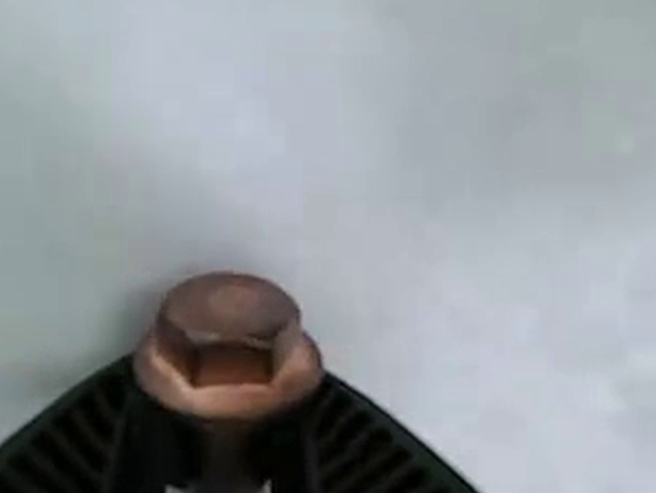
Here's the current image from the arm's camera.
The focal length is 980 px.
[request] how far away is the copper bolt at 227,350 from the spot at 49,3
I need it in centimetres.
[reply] 5.0 cm.
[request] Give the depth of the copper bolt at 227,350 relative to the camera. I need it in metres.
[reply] 0.120 m.
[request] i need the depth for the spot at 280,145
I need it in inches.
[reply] 5.3 in.
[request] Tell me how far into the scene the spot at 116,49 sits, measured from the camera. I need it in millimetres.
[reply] 128 mm.
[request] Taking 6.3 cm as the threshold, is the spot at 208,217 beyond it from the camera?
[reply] Yes.
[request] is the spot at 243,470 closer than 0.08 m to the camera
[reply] No.
